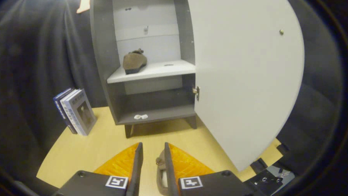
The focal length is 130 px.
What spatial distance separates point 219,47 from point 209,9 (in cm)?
12.9

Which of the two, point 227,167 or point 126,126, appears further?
point 126,126

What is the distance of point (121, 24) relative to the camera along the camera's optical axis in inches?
19.60

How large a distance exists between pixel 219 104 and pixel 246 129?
0.12 m

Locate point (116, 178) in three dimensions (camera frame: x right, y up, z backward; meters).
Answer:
(-0.036, -0.063, -0.062)

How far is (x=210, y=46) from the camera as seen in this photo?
313mm

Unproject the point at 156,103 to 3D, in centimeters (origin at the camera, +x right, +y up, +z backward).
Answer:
(-8.5, -3.3, -61.5)

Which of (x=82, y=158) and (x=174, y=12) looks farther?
(x=174, y=12)

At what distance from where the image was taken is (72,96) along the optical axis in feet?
1.43

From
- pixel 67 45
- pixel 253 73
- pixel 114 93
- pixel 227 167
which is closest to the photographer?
pixel 253 73

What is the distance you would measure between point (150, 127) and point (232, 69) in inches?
20.03

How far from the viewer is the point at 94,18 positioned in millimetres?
257

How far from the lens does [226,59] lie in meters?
0.27

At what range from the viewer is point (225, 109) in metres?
0.32

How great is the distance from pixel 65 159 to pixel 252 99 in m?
0.74

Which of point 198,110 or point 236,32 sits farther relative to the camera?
point 198,110

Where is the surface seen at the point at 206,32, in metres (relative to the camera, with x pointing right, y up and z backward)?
(0.099, 0.209, -0.309)

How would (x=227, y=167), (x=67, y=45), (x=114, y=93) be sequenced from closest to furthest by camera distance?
(x=227, y=167) < (x=114, y=93) < (x=67, y=45)

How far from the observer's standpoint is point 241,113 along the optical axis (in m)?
0.26

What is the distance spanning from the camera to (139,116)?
0.52 meters

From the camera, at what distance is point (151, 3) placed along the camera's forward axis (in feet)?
1.57

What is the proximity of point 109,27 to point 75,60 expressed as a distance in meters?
0.46

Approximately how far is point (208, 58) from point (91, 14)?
1.304 feet
